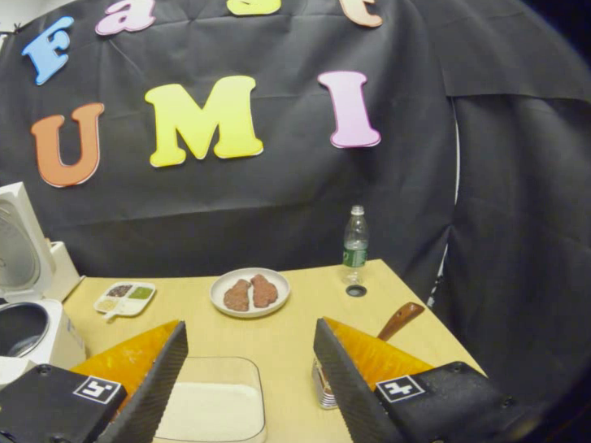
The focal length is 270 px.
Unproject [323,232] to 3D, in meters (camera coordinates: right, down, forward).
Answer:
(0.095, 0.043, 0.883)

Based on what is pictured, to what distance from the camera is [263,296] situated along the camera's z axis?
62.5 cm

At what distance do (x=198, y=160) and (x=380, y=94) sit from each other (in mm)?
683

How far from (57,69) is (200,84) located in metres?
0.555

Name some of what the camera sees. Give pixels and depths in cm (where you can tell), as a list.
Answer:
- clear tray (214, 406)
- white rice cooker (19, 306)
- pale wooden counter (295, 331): 51.0 cm
- bottle (355, 244): 65.2 cm
- white plate (249, 292): 65.2 cm

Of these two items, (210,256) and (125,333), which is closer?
(125,333)

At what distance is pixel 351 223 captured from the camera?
2.166 feet

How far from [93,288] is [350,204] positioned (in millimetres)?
899

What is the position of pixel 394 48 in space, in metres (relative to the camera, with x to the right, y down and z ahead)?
(0.440, -0.766, 0.766)

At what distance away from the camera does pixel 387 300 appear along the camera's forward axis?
23.62 inches

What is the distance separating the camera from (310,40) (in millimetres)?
717

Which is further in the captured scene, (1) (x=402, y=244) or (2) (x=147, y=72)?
(1) (x=402, y=244)

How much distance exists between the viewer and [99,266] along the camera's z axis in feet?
2.360

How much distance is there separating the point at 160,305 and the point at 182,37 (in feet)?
3.146

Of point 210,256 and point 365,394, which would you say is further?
point 210,256

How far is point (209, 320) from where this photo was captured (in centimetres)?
53.6

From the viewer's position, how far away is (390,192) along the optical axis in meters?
0.895

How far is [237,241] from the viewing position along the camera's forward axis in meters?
0.830
